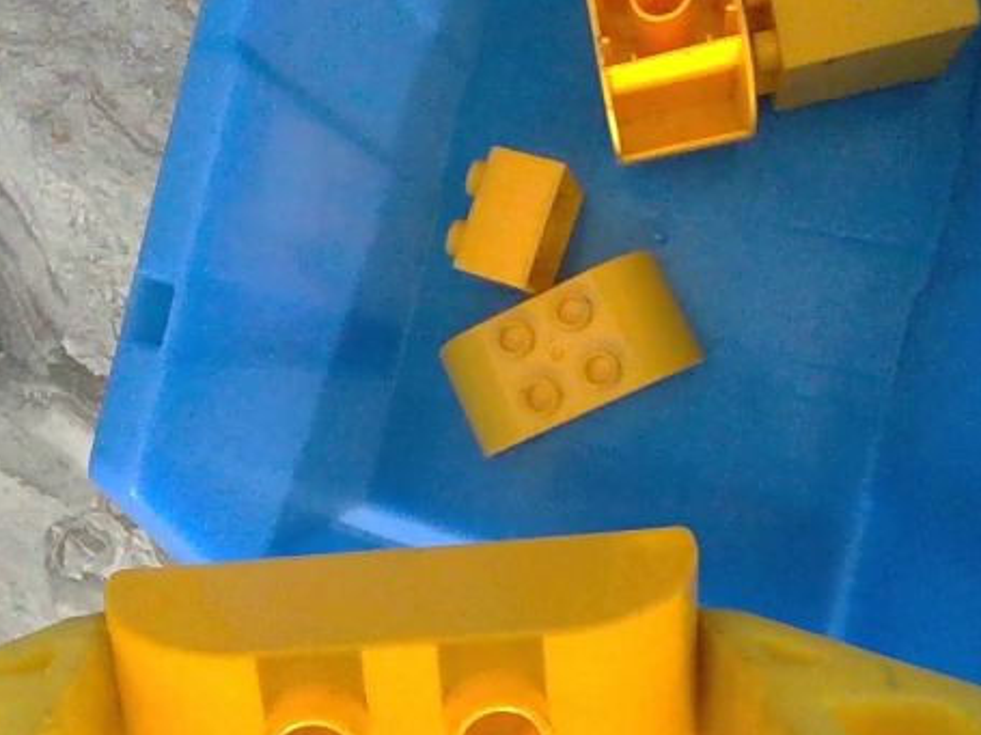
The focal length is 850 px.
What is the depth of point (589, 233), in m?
0.229
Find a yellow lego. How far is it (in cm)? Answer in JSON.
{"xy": [471, 701], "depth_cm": 7.4}
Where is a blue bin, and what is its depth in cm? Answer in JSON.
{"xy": [867, 458], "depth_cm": 20.3}
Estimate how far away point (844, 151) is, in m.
0.209
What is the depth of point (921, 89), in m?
0.204
